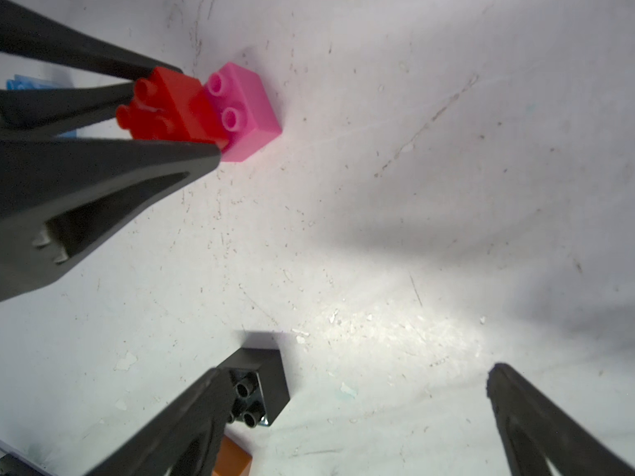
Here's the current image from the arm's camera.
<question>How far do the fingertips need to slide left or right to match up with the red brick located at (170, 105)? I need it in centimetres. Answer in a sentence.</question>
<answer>The lateral offset of the red brick located at (170, 105) from the gripper fingertips is 7.4 centimetres left.</answer>
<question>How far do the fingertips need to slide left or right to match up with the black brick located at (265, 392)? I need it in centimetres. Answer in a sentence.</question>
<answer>The lateral offset of the black brick located at (265, 392) from the gripper fingertips is 5.0 centimetres left.</answer>
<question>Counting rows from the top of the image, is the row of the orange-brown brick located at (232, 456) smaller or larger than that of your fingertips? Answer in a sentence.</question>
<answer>The row number is larger for the orange-brown brick located at (232, 456).</answer>
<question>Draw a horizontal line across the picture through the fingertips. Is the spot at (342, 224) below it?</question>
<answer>No.</answer>
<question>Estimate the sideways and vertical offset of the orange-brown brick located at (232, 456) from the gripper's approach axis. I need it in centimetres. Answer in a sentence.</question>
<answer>To center the orange-brown brick located at (232, 456) on the tool axis, the gripper moves 8.4 centimetres left and 12.7 centimetres down.</answer>
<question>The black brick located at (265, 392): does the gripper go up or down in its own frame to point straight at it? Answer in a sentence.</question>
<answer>For pointing at the black brick located at (265, 392), the required vertical shift in the end effector's frame is down.</answer>
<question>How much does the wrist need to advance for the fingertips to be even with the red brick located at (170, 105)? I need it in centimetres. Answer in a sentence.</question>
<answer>The fingertips would draw level with the red brick located at (170, 105) after a forward move of 5.4 centimetres.</answer>
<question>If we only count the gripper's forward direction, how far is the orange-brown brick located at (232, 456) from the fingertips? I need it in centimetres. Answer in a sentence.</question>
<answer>The gripper's remaining advance to be level with the orange-brown brick located at (232, 456) is 3.8 centimetres.</answer>
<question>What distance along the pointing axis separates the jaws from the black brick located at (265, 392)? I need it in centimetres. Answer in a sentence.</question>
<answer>In the pointing direction, the distance still to close between the jaws and the black brick located at (265, 392) is 3.4 centimetres.</answer>
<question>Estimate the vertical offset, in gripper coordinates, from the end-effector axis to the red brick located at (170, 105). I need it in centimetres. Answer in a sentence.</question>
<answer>The up/down move of the end effector in its own frame that lines it up with the red brick located at (170, 105) is 7.8 centimetres up.</answer>
